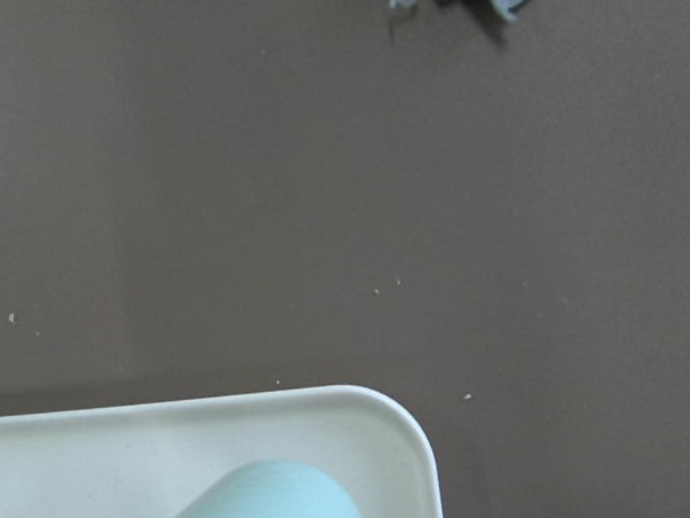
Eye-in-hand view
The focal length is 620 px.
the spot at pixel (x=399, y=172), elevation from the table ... 0.0 centimeters
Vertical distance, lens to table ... 24.1 centimeters
